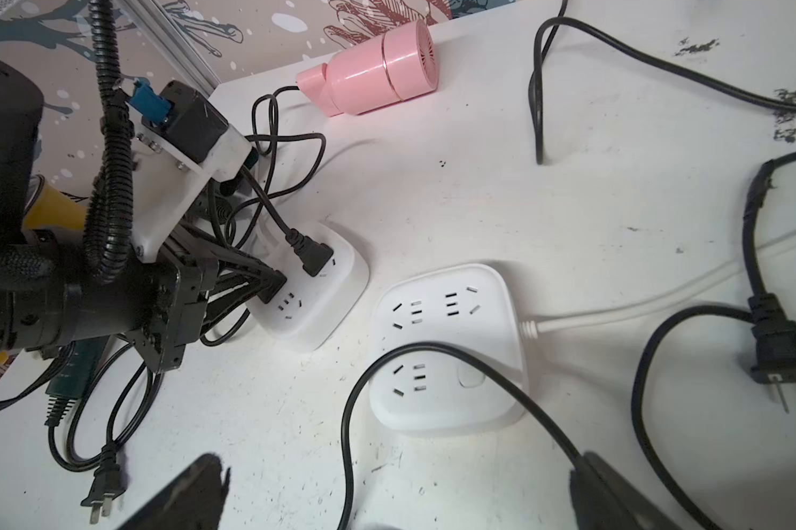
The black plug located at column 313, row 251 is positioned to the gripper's left.
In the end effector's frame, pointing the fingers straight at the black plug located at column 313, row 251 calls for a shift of 0.074 m left and 0.037 m down.
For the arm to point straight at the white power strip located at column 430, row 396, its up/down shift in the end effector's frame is 0.071 m down.
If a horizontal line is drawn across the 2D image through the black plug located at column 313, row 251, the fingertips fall below it.
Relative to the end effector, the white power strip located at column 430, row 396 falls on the right.
